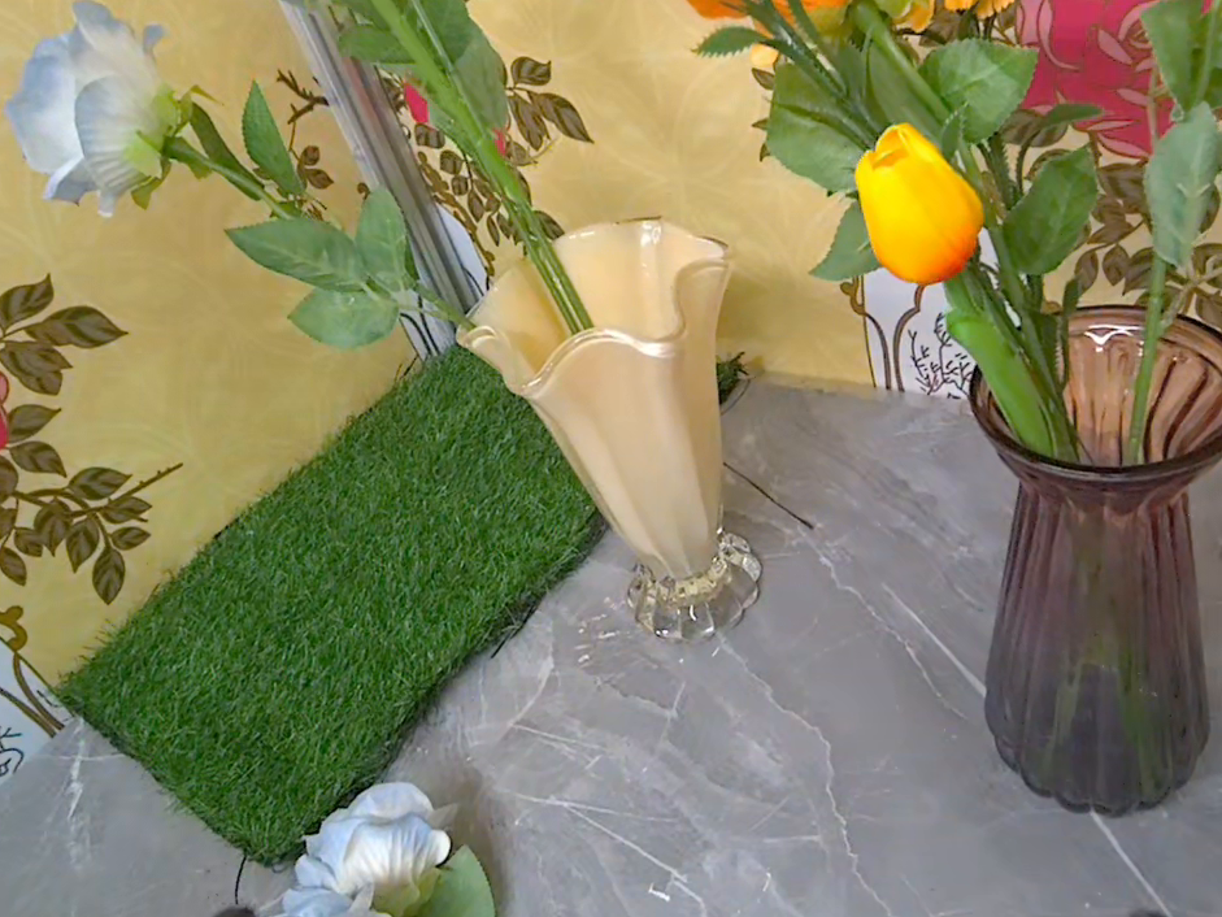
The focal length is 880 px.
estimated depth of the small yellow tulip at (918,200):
256 millimeters
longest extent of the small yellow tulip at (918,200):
43 millimeters
